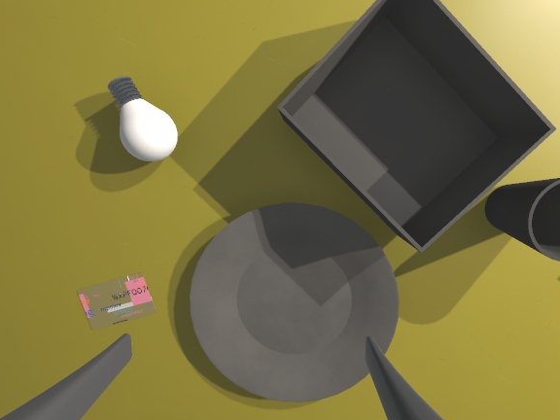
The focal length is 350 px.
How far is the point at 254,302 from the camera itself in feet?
1.36

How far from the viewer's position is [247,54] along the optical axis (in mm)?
389

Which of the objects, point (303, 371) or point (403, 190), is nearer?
point (403, 190)

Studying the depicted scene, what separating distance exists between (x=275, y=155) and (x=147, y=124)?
13.5 centimetres

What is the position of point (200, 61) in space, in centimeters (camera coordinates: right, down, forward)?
(-8.6, -16.1, 39.4)

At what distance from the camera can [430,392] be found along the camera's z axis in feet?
1.36

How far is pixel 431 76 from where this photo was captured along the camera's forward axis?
0.37m

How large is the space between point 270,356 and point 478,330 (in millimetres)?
250

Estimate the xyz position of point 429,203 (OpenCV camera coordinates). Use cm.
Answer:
(16.6, -0.7, 38.4)

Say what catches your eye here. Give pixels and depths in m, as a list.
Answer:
- plate [293,301]: 0.412 m
- bulb [142,122]: 0.351 m
- card [117,300]: 0.433 m
- bin [414,113]: 0.378 m
- cup [557,217]: 0.342 m

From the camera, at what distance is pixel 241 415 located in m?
0.44

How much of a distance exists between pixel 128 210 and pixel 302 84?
25.3cm

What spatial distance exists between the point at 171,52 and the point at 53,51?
13.2 cm

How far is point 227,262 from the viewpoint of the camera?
404mm

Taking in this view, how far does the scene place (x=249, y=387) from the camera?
0.41 metres

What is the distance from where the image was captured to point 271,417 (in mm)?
436
